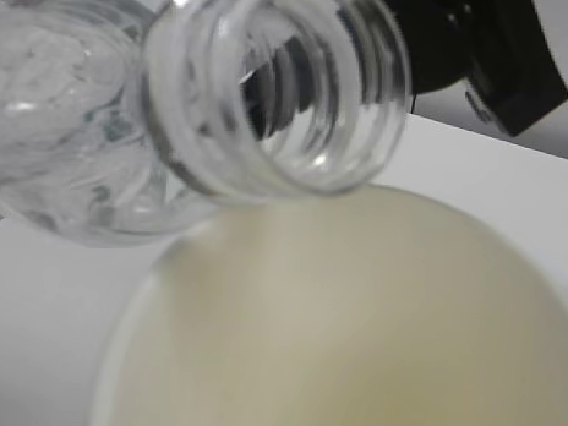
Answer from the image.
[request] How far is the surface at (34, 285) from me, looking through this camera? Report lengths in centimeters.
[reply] The depth is 46.4 centimeters.
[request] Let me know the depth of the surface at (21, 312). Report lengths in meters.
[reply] I'd estimate 0.443 meters.
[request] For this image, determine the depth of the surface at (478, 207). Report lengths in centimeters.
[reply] The camera is 57.6 centimeters from the surface at (478, 207).
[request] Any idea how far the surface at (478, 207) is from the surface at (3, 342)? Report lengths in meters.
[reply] About 0.416 meters.
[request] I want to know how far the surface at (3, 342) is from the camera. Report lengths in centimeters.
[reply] 42.2 centimeters, roughly.
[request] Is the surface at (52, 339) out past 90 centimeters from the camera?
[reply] no
